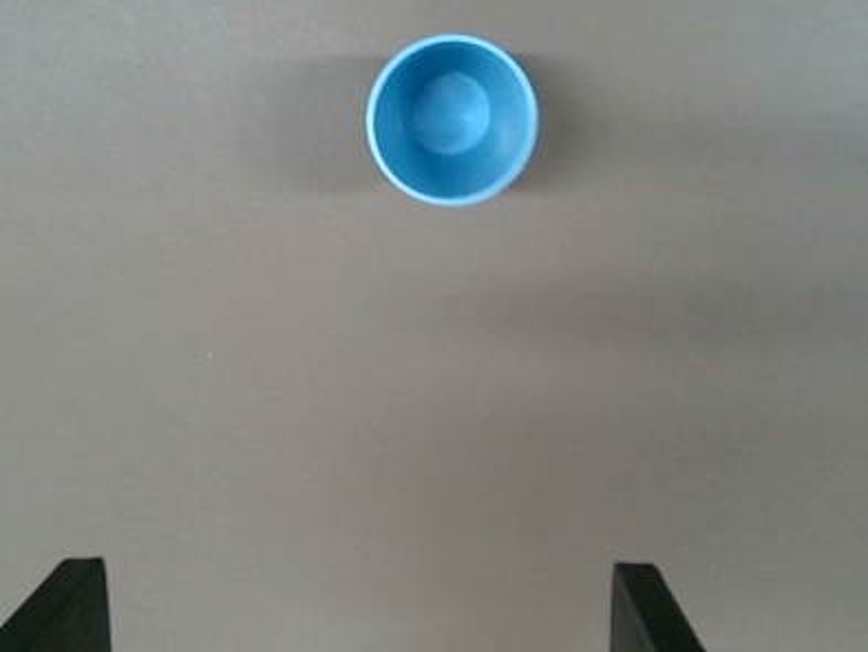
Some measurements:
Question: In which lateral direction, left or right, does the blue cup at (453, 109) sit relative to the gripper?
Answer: Right

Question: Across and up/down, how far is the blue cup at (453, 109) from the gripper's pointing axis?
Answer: Right by 3.3 centimetres, up by 13.6 centimetres

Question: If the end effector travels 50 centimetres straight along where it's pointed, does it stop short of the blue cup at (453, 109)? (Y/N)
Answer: N

